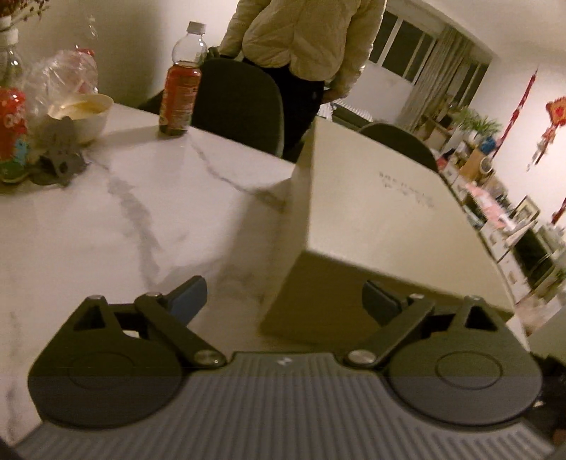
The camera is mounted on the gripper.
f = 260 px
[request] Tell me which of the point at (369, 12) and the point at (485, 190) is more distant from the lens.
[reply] point at (485, 190)
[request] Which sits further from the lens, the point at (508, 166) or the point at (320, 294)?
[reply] point at (508, 166)
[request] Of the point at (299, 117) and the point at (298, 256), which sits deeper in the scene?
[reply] point at (299, 117)
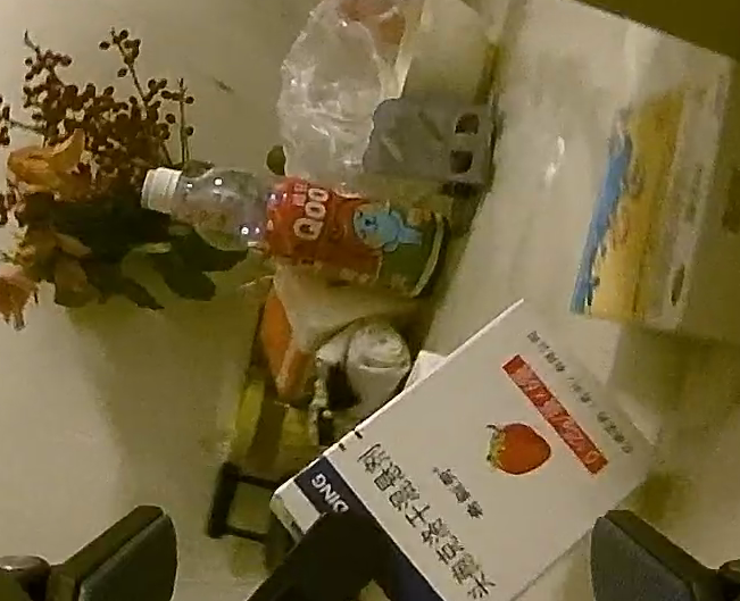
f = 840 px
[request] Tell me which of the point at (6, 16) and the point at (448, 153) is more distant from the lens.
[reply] point at (6, 16)
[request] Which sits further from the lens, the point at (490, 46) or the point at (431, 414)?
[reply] point at (490, 46)
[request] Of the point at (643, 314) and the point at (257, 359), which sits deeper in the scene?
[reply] point at (257, 359)
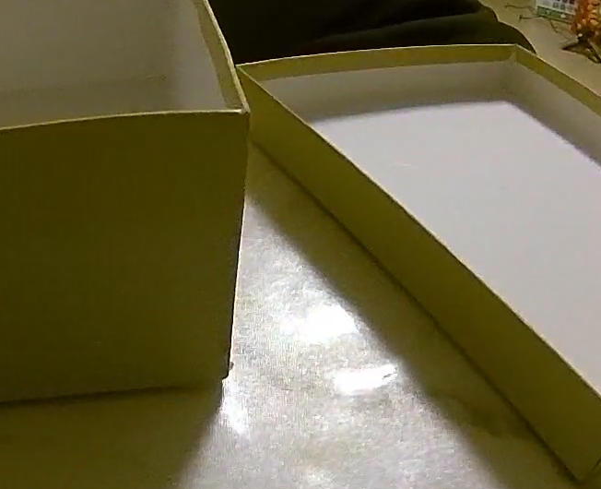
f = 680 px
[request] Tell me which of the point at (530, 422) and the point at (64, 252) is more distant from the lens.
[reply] point at (530, 422)
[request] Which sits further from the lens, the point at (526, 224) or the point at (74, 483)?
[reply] point at (526, 224)
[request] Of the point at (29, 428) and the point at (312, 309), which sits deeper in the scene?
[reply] point at (312, 309)
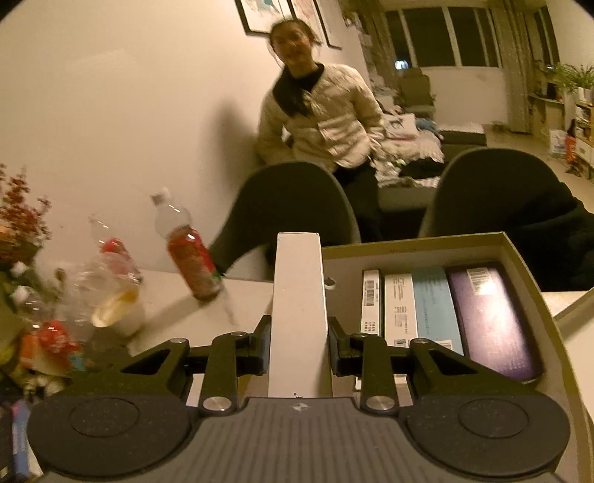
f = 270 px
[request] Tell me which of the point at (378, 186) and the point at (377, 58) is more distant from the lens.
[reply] point at (377, 58)
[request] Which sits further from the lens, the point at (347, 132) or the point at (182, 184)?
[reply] point at (347, 132)
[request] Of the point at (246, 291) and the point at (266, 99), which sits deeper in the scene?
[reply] point at (266, 99)
